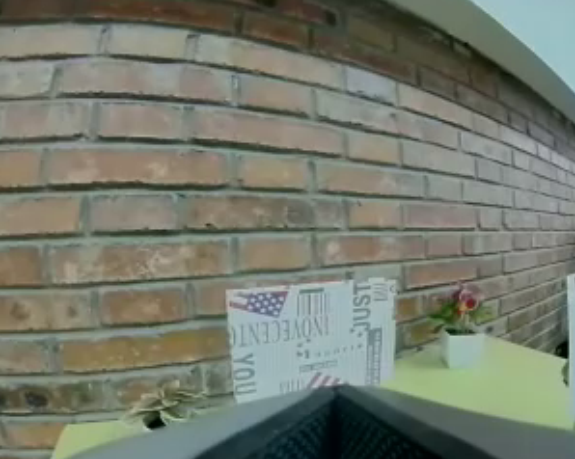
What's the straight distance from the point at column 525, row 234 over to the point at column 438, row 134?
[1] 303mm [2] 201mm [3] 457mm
3
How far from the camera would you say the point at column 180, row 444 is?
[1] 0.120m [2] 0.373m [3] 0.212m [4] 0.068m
4
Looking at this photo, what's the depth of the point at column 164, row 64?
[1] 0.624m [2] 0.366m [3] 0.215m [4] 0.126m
2
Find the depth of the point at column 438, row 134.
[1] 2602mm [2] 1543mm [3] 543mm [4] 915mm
3
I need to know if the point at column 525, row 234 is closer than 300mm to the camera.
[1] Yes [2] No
2
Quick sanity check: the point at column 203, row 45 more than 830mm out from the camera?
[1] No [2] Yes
1
